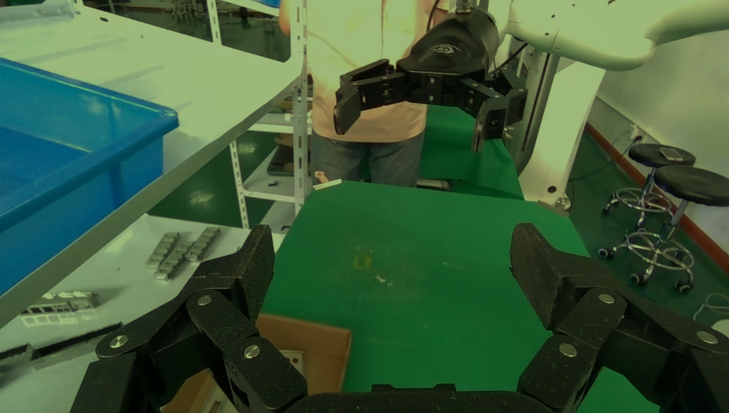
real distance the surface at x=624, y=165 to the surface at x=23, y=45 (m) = 3.59
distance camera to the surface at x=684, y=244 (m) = 2.28
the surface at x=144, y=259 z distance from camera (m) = 0.84
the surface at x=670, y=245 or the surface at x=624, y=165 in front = surface at x=670, y=245
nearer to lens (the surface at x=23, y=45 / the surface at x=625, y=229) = surface at x=23, y=45
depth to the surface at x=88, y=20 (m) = 0.78
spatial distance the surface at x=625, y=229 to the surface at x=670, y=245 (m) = 0.26
